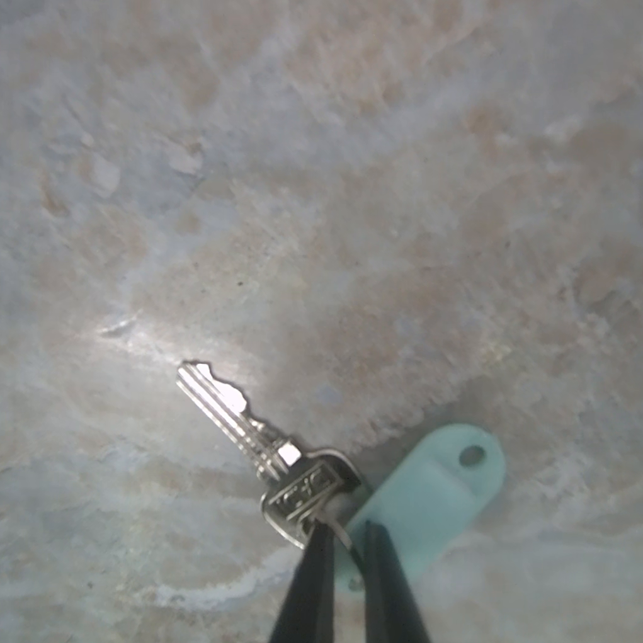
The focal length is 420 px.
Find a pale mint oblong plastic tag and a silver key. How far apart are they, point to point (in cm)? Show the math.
Pale mint oblong plastic tag: at (446, 480), depth: about 9.5 cm
Silver key: at (303, 475), depth: about 9.9 cm
Difference across the image: about 3.3 cm
Depth difference = 9.9 - 9.5 = 0.4 cm
Total distance = sqrt(difference across the image^2 + depth difference^2) = sqrt(3.3^2 + 0.4^2) = 3.3 cm
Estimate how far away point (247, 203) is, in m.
0.083
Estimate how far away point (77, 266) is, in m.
0.088
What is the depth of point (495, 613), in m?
0.111
